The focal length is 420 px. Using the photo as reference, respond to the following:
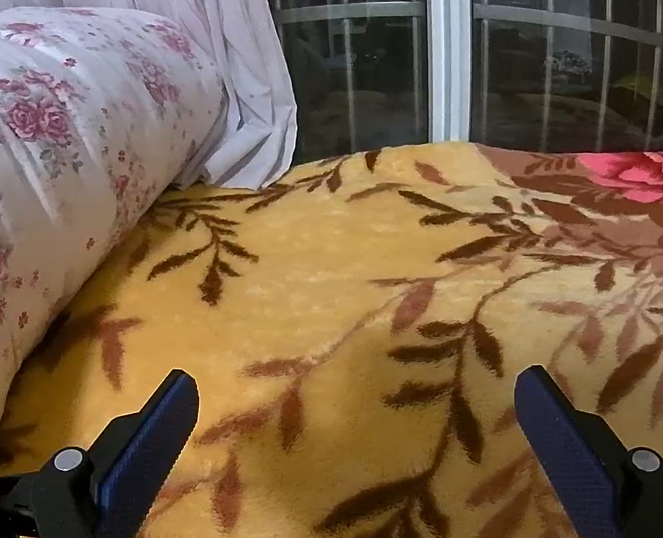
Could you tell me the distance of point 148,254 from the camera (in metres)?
0.373

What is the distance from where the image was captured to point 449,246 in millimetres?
377

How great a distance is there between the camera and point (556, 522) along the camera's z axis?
16.0 centimetres

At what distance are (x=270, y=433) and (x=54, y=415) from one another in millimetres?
163

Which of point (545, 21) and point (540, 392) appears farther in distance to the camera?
point (545, 21)

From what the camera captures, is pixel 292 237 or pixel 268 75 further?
pixel 268 75

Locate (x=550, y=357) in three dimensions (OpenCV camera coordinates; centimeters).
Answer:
(14.6, 6.0, 24.9)

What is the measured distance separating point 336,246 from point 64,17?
38.7 cm

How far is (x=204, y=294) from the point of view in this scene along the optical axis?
32.6cm

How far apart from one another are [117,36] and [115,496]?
0.439m

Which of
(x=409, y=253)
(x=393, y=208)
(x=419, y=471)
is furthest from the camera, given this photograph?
(x=393, y=208)

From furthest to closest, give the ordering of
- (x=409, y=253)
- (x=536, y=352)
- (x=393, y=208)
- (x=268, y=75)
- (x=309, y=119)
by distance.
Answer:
(x=309, y=119) → (x=268, y=75) → (x=393, y=208) → (x=409, y=253) → (x=536, y=352)

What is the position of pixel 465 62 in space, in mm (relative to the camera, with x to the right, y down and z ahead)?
(169, -267, 472)

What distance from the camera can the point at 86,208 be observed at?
0.272 metres

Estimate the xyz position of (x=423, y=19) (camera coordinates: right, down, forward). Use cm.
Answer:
(13.6, -38.6, 55.3)

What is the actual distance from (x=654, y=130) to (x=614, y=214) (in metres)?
0.362

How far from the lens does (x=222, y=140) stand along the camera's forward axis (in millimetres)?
540

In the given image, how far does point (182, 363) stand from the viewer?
26.4 centimetres

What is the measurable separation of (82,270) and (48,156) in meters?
0.100

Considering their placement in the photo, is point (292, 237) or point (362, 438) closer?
point (362, 438)

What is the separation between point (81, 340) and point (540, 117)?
0.706m

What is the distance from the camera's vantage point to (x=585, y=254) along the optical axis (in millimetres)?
350

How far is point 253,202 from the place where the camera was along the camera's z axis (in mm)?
478
